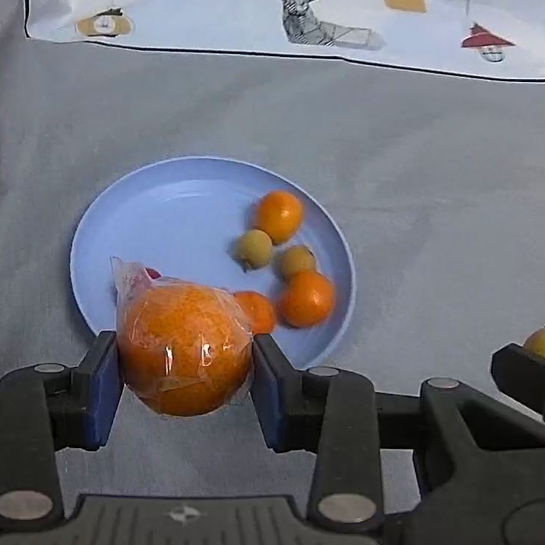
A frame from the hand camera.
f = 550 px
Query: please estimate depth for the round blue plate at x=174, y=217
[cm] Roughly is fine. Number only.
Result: 42
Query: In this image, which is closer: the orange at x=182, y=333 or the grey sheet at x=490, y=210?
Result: orange
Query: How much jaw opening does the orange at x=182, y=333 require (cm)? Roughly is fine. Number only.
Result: 3
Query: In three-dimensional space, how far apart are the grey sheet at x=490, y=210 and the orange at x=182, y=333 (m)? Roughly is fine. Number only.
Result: 0.43
